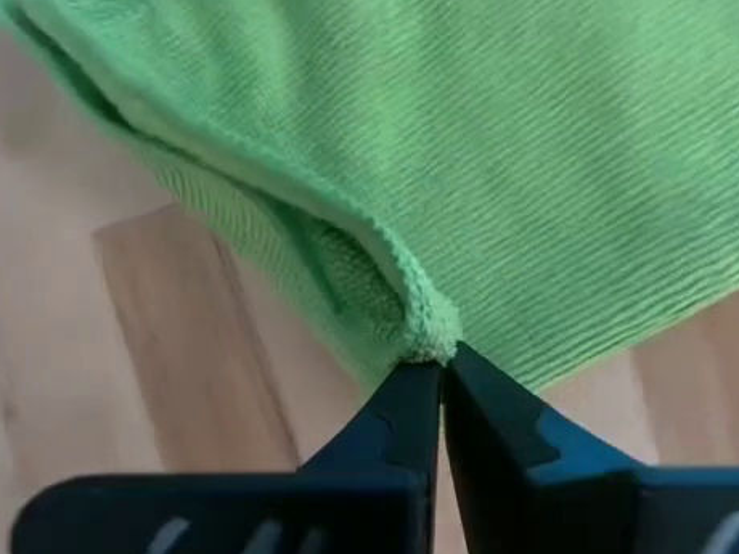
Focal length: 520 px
distance from camera to pixel (715, 180) (inches): 4.4
pixel (142, 137)-pixel (426, 333) closer to camera: pixel (426, 333)
pixel (714, 452) z distance from camera (inches): 4.6
range pixel (391, 278) to pixel (381, 199) (inches): 0.9
